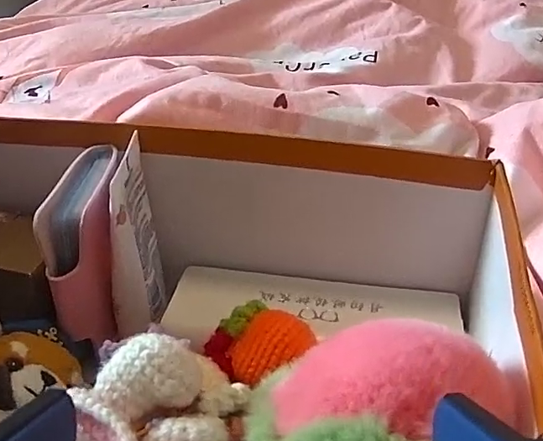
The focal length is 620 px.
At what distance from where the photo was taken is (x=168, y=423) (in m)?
0.219

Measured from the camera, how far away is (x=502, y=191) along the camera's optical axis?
11.18 inches

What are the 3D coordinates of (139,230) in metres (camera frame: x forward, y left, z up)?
(0.312, 0.066, -0.005)

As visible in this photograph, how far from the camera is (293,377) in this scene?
0.714 feet

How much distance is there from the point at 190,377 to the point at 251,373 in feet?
0.165

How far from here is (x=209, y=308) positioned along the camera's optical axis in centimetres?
33.3

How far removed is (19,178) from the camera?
354mm

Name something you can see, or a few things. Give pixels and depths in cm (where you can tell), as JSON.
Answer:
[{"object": "pink phone case", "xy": [84, 239], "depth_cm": 28.2}, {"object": "orange box", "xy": [516, 290], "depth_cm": 23.4}, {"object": "raccoon plush", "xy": [8, 370], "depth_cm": 24.9}, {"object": "white booklet", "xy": [319, 311]}, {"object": "crochet carrot", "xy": [273, 344], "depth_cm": 27.9}, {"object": "cream crochet toy", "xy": [151, 382], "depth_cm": 22.3}]

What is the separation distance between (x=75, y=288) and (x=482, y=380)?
0.191 metres

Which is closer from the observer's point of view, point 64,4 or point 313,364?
point 313,364

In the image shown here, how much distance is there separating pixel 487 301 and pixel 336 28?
20.99 inches

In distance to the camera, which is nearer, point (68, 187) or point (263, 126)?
point (68, 187)

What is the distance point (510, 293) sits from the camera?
24.6 centimetres

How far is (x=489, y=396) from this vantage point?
0.609 feet

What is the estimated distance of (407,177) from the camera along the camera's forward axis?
0.311 metres

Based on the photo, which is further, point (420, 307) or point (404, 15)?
point (404, 15)

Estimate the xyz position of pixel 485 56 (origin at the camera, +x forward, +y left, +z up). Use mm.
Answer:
(712, -258, 199)

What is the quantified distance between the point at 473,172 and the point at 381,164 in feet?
0.153
